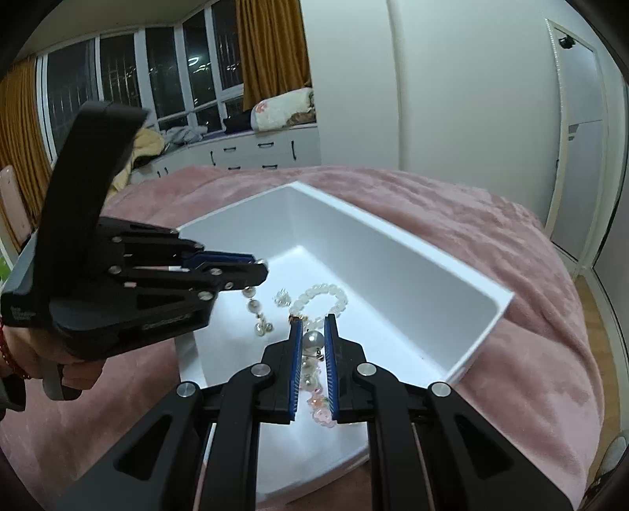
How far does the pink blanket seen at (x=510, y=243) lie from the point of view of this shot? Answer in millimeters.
240
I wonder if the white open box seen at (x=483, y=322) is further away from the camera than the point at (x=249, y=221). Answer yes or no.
No
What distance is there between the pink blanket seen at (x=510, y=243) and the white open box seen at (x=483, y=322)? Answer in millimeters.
201
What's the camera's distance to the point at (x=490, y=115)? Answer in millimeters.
705
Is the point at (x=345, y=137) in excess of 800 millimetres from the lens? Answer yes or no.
Yes
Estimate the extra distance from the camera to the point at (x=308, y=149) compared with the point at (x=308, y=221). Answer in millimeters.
1128
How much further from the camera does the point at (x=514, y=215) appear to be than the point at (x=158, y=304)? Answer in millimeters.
212
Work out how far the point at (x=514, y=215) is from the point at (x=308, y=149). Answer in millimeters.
1342
